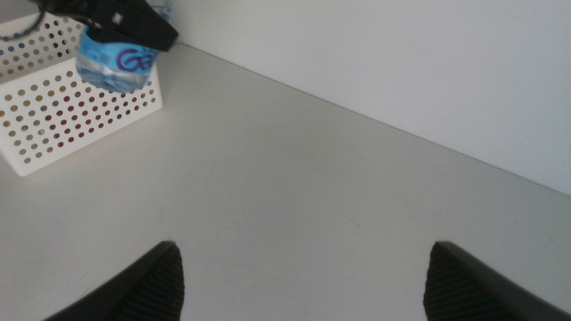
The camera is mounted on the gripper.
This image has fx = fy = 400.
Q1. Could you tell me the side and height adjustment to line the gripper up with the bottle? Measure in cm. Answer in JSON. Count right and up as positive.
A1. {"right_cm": -15, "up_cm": 3}

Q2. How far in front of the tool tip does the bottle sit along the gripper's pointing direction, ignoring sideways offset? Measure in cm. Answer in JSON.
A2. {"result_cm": 25}

